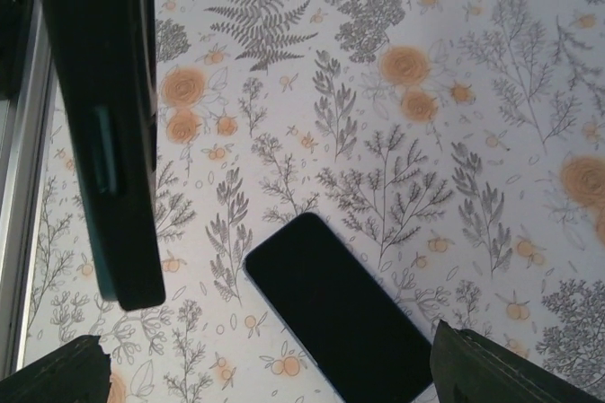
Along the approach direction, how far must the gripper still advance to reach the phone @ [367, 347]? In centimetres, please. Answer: The phone @ [367, 347] is 13.1 centimetres ahead.
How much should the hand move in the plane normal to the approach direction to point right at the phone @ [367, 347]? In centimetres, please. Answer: Shift 6.2 centimetres to the right and 12.2 centimetres down.
